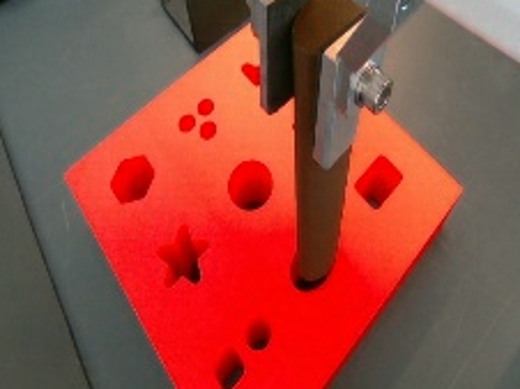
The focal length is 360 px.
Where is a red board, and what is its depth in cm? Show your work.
Location: (189, 201)
Edge pixels: (99, 146), (359, 335)
Size in pixels = √((359 − 99)² + (335 − 146)²) = 321 px
Physical size ≈ 23.7 cm
Depth = focal length × physical size / size in pixels = 360 × 23.7 / 321 = 26.6 cm
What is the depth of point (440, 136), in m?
0.364
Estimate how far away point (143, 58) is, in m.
0.415
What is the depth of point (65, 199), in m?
0.341
